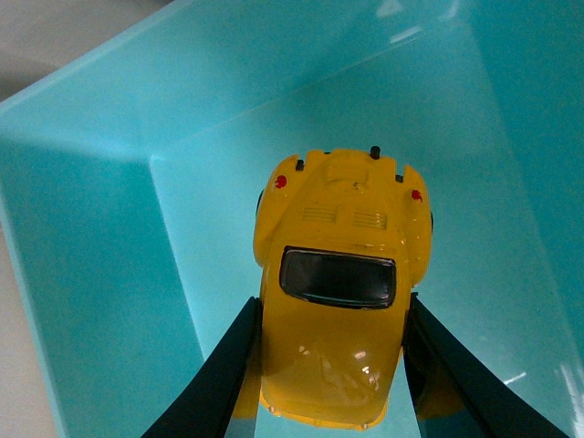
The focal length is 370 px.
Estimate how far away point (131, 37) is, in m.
0.136
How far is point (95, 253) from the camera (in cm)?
19.9
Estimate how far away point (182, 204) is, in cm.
25.7
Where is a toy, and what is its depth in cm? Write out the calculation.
Pixel: (339, 284)
Edge pixels: (261, 280), (410, 291)
Size in the image = √((410 - 261)² + (291 - 280)²) = 149 px
Actual size ≈ 3.4 cm
Depth = focal length · actual size / size in the image = 370 · 3.4 / 149 = 8.4 cm
